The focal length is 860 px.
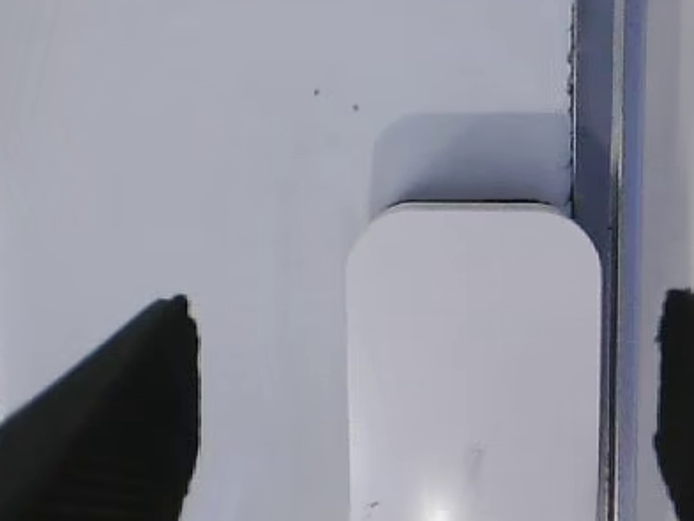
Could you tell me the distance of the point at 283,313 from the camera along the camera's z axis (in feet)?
0.830

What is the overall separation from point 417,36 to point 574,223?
0.210ft

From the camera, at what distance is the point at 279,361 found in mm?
258

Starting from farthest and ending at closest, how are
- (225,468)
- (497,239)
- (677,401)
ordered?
(225,468)
(497,239)
(677,401)

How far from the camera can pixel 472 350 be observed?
0.222 meters

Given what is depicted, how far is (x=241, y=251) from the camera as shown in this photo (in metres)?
0.249

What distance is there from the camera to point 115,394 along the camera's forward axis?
94mm

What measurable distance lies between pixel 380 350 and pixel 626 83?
94 millimetres

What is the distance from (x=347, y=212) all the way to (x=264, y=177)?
0.081 feet

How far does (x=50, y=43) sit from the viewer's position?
23.9 centimetres

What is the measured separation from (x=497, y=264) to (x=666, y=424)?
0.340ft

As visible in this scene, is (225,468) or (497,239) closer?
(497,239)

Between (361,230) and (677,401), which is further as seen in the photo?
(361,230)

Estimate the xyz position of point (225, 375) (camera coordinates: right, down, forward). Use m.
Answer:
(-0.035, 0.033, 0.262)

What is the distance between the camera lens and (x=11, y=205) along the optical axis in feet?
0.838

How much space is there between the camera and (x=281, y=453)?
268 millimetres

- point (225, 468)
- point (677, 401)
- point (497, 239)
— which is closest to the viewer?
point (677, 401)

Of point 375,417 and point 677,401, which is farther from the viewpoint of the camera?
point 375,417

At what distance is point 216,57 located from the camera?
0.233m

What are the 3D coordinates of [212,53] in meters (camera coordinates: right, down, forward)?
(-0.036, -0.055, 0.232)

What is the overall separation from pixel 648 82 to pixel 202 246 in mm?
131

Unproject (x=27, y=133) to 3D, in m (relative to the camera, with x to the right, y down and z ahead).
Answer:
(-0.088, -0.036, 0.248)

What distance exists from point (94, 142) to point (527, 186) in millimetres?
119
